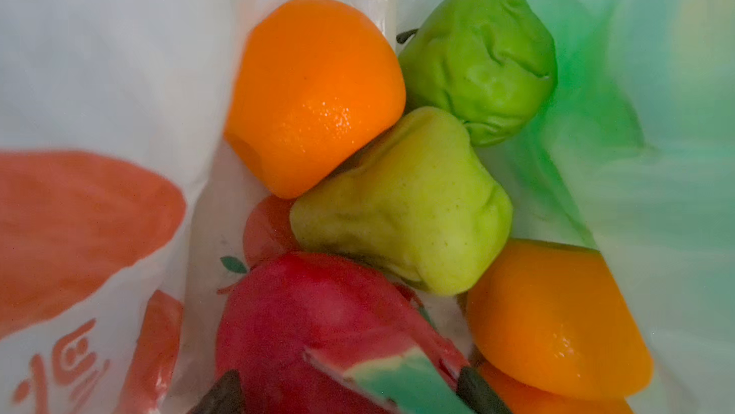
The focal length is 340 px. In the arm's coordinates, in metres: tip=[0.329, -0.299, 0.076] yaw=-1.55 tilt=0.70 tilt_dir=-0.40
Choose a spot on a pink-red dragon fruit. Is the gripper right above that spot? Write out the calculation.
Pink-red dragon fruit: at (310, 330)
Where the gripper would land: (343, 386)
Offset right in the picture ≈ -0.011 m
Offset up in the picture ≈ 0.015 m
Picture right, in the arm's axes = (cos(yaw), sin(yaw)) = (cos(-1.55), sin(-1.55)) = (0.021, -1.000)
Picture up, in the arm's axes = (-sin(yaw), cos(yaw)) = (1.000, 0.021)
Move = offset right × picture right + offset up × picture up = -0.011 × (0.021, -1.000) + 0.015 × (1.000, 0.021) = (0.015, 0.011) m
New position = tip + move = (0.329, -0.299) + (0.015, 0.011) = (0.344, -0.288) m
Distance to move = √(0.015² + 0.011²) = 0.019 m
Lined up (within 0.02 m)? 0.019 < 0.02, so yes
